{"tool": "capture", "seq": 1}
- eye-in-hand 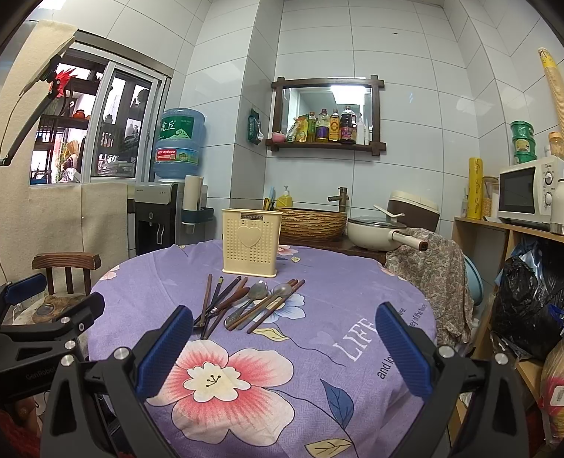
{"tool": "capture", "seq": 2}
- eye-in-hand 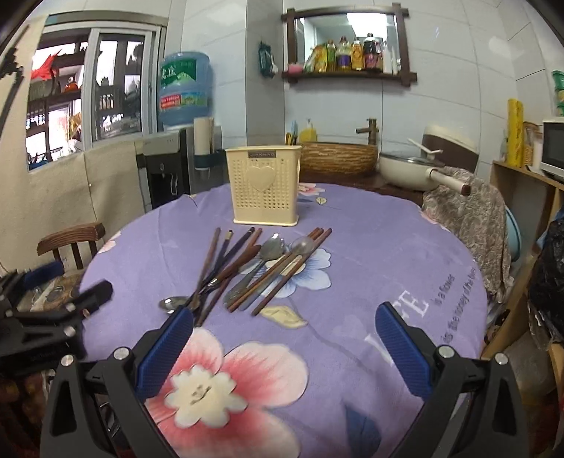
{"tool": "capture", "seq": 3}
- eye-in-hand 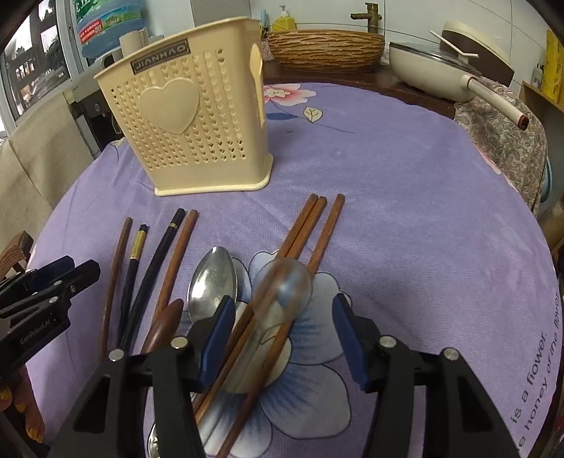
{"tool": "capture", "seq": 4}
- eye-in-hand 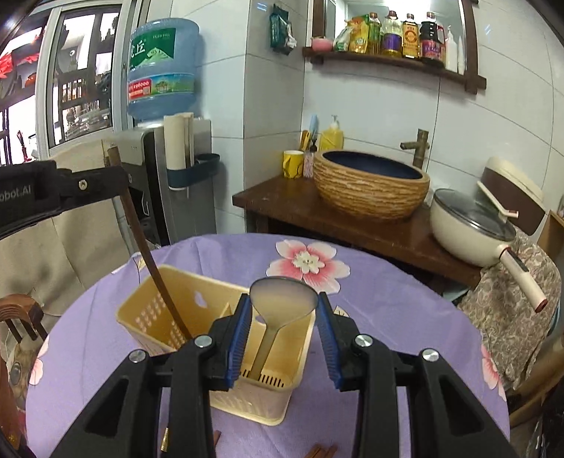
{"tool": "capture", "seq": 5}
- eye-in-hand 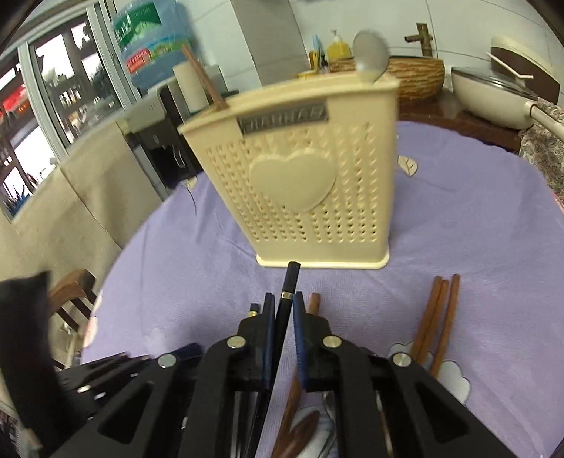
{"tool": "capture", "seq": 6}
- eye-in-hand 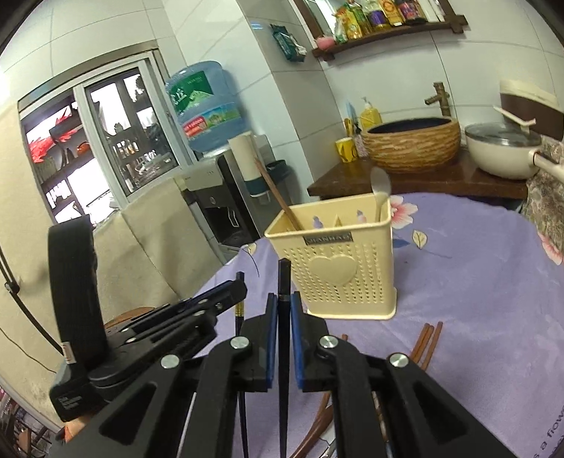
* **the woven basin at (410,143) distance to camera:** 0.552 m
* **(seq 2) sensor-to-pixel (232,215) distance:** 0.516 m
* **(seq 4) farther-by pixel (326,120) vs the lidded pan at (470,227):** 0.535 m
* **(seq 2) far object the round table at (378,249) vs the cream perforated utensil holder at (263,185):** the cream perforated utensil holder
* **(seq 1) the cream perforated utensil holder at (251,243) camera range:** 0.526 m
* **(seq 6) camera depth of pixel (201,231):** 1.085 m
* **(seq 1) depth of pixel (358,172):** 1.321 m
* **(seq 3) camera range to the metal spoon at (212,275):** 0.135 m
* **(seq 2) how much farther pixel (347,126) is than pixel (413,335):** 1.085 m
